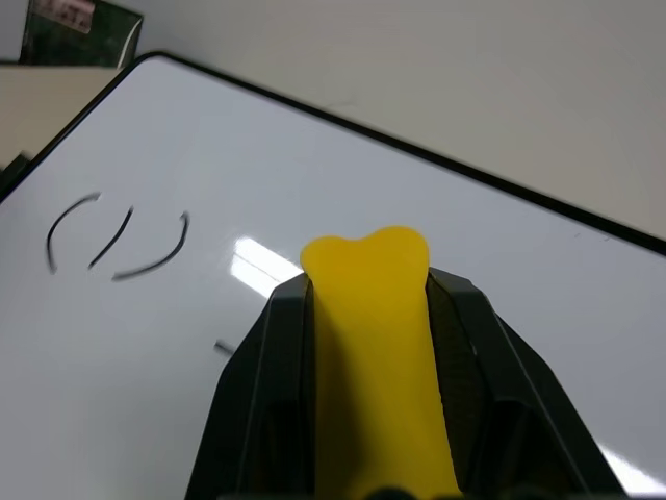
> From the camera's point of view, is the eraser @ (369, 313) or the spot at (175, 335) farther away?
the spot at (175, 335)
> the camera and the spot at (647, 431) more than 6 in apart?
no
> What is the distance between the eraser @ (369, 313) and the spot at (647, 431), measured point to point in inches?
2.8 in
> How far does the spot at (356, 338) sit from the spot at (88, 194) in inches?
5.1 in
> Pick the nearer of the spot at (88, 194) and the spot at (472, 465).
the spot at (472, 465)
> please estimate depth for the spot at (356, 338)
Use inches.
3.6 in
